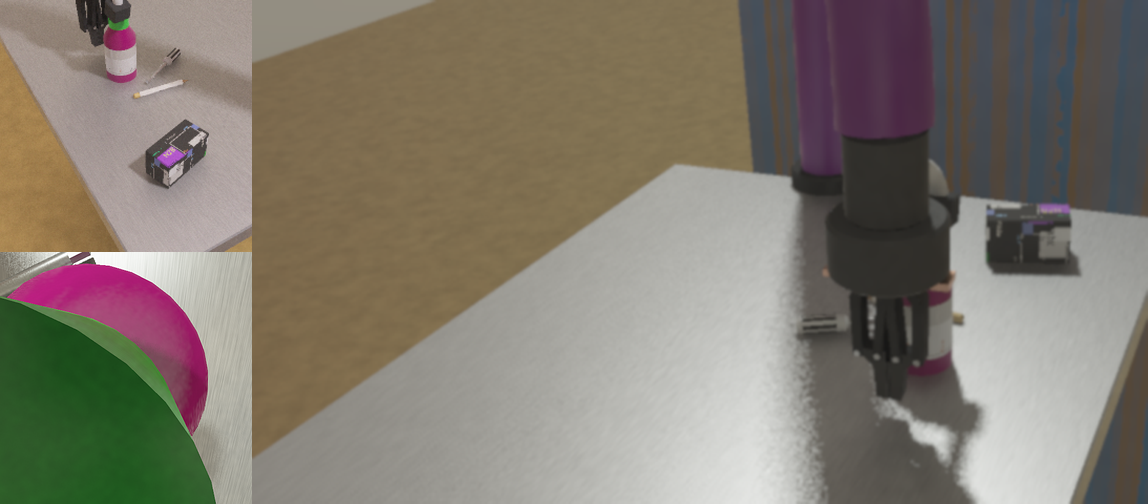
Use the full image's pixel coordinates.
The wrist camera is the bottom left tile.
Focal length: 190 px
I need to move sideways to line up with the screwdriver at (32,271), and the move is 4.0 centimetres left.
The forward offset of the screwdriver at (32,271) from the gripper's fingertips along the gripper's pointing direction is 0.9 centimetres.
